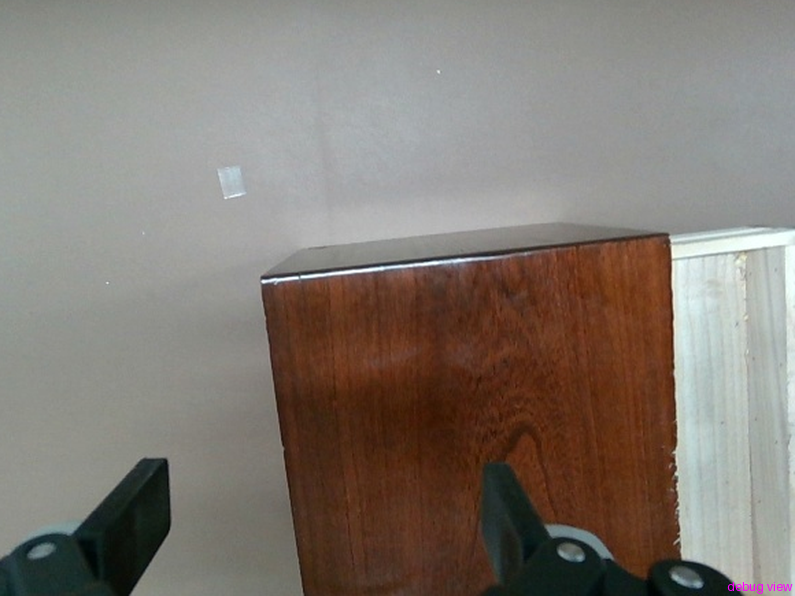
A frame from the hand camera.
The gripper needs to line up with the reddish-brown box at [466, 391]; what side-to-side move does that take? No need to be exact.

That's 8 cm to the right.

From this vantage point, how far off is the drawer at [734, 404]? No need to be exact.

Depth: 43 cm.

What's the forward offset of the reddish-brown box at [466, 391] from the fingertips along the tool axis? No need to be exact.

About 17 cm.

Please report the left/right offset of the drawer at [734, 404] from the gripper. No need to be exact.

Just about 32 cm to the right.

